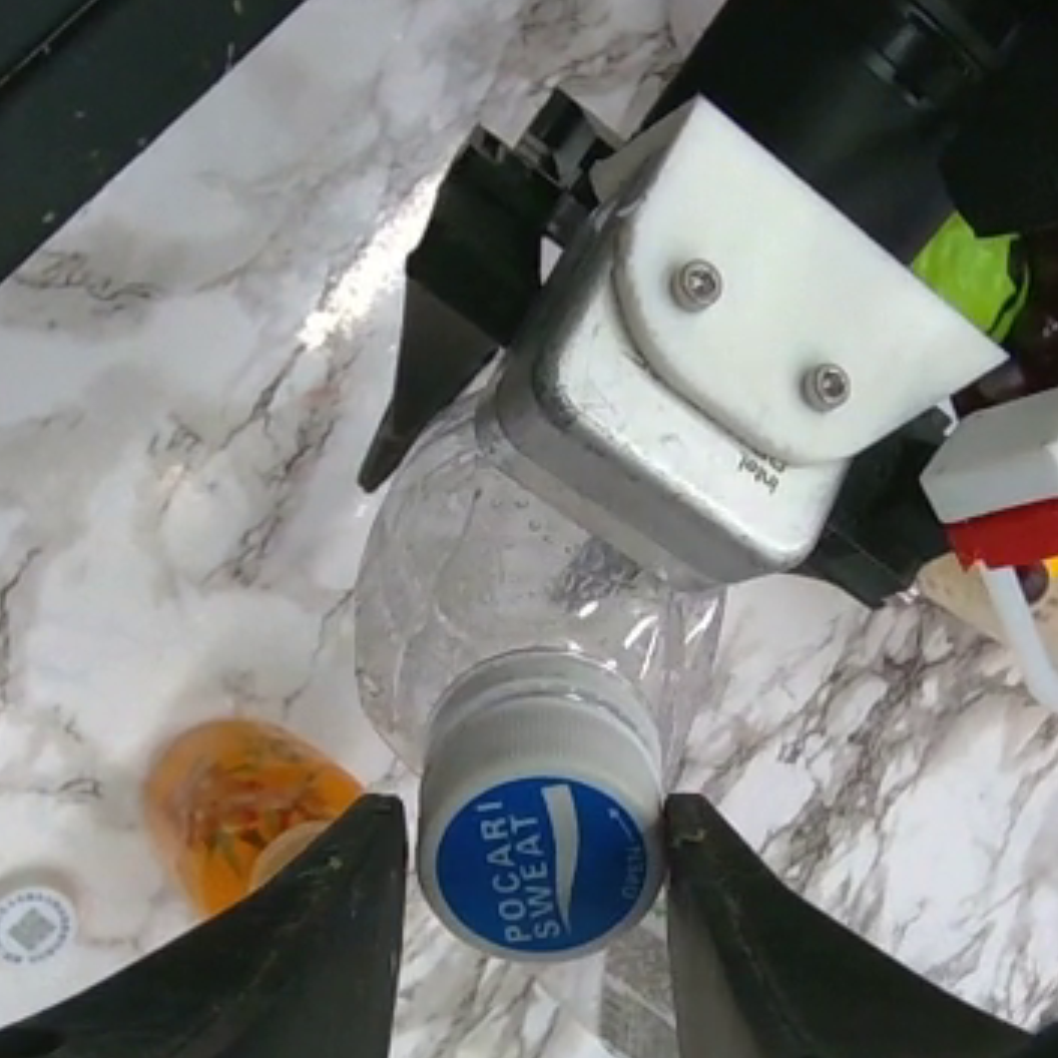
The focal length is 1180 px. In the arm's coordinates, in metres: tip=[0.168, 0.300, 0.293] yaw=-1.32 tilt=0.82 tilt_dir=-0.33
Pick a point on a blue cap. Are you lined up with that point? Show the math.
Blue cap: pixel (539, 867)
Where the gripper would land, going straight down: (531, 823)
Error right in the picture: about -0.004 m
Error up in the picture: about -0.002 m
Picture right, in the arm's axes = (cos(yaw), sin(yaw)) = (cos(-1.32), sin(-1.32)) = (0.248, -0.969)
Picture up, in the arm's axes = (-sin(yaw), cos(yaw)) = (0.969, 0.248)
Move = error right * picture right + error up * picture up = -0.004 * (0.248, -0.969) + (-0.002) * (0.969, 0.248) = (-0.003, 0.003) m
Goal = tip + move = (0.168, 0.300) + (-0.003, 0.003) = (0.165, 0.303) m
Length of the move = sqrt((-0.003)^2 + 0.003^2) = 0.004 m
Lined up (within 0.02 m)? 0.004 < 0.02, so yes
